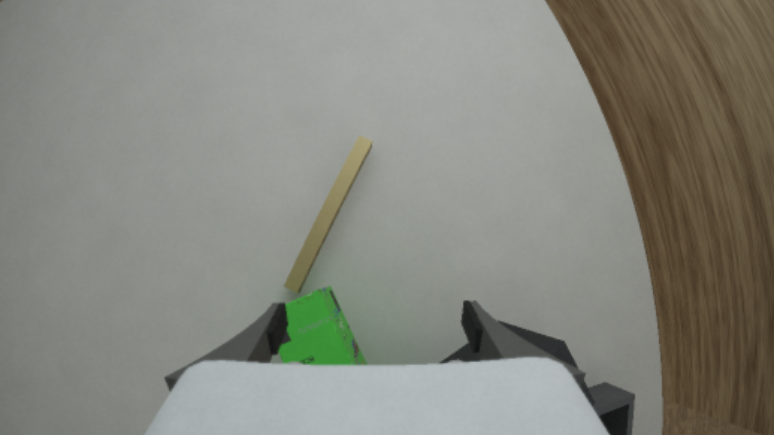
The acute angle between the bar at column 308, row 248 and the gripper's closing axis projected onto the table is 64 deg.
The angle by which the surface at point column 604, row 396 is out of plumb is 1 deg.
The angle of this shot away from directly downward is 10 deg.
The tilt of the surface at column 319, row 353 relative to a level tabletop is 0 deg.
